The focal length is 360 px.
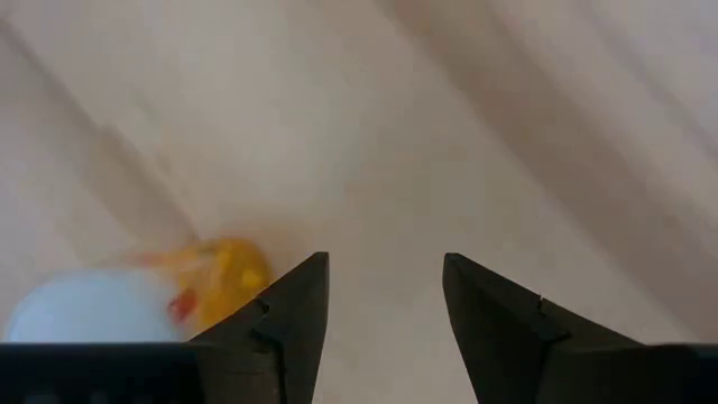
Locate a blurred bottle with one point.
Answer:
[168, 294]

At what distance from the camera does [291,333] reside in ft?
0.210

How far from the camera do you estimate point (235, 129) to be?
5.53 inches

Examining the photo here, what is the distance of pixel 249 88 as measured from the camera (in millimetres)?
139

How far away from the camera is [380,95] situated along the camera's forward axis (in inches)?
5.24

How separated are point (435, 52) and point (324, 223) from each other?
7.5 centimetres

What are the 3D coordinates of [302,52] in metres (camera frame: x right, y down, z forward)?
(-0.020, -0.057, 0.135)

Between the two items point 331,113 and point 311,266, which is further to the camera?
point 331,113

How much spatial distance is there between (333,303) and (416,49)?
0.326 ft

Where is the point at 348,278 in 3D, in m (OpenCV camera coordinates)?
(-0.003, 0.028, 0.139)

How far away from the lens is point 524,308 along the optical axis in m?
0.071

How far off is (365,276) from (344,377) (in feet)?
0.136

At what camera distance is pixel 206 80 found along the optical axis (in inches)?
5.52

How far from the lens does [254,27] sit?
13.7 centimetres

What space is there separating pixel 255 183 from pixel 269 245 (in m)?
0.025

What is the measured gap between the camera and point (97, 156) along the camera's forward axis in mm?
148

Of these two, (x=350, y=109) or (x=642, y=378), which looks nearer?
(x=642, y=378)

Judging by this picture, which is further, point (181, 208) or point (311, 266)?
point (181, 208)
